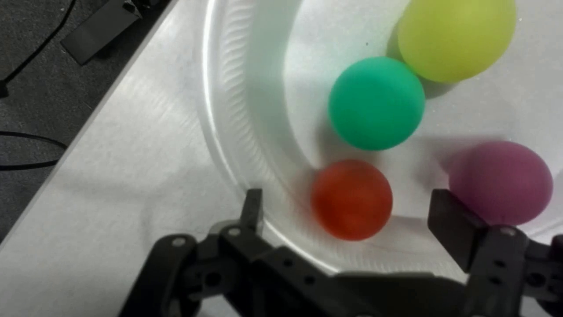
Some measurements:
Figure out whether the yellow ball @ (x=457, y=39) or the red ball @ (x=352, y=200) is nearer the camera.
the yellow ball
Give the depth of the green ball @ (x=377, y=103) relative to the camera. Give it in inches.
roughly 5.0in
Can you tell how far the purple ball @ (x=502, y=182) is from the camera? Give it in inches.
roughly 5.2in
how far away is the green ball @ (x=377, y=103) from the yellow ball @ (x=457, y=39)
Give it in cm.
roughly 3.5cm
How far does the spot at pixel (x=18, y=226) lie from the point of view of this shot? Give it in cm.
roughly 19.1cm
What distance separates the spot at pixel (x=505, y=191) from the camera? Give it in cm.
roughly 13.3cm
